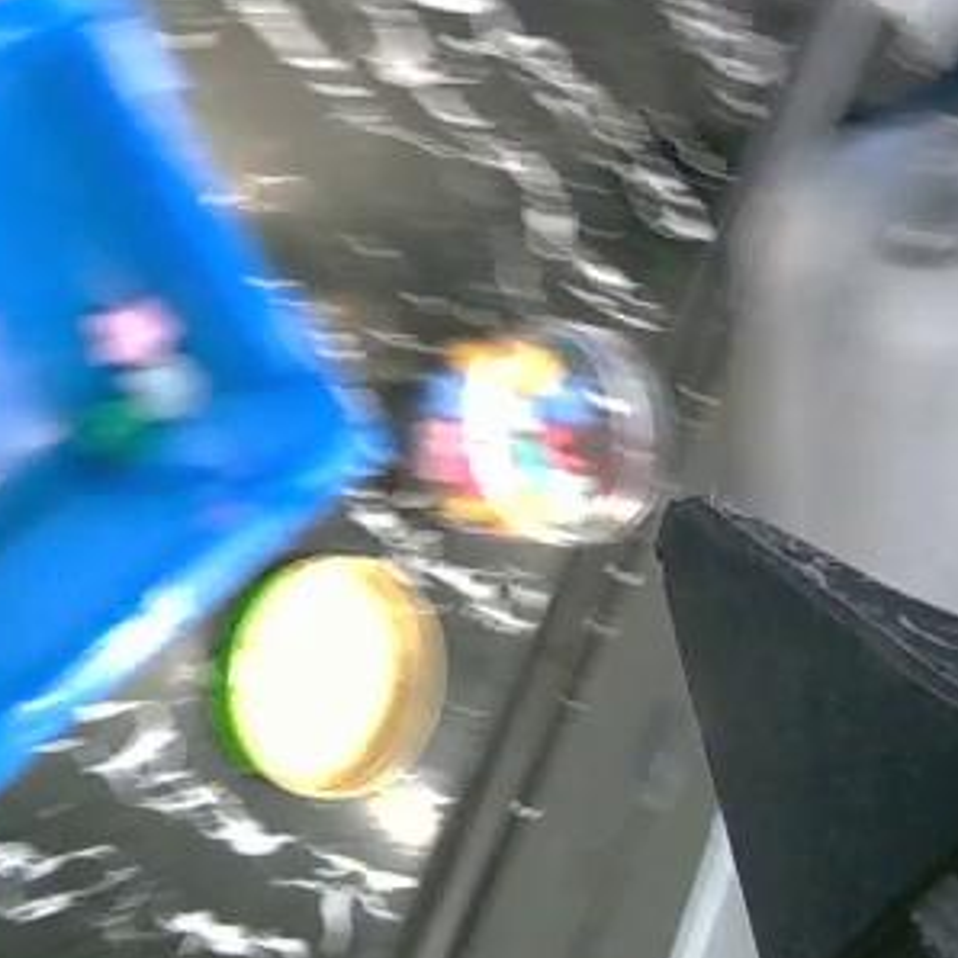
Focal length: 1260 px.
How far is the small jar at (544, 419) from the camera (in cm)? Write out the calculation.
True size ≈ 8.8 cm
Edges: (520, 535), (565, 324)
Size in the image = √((565 - 520)² + (535 - 324)²) = 216 px
Depth = focal length × true size / size in the image = 1260 × 8.8 / 216 = 51.3 cm
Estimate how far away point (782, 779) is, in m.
0.11
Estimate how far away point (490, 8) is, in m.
0.55
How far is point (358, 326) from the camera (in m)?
0.49
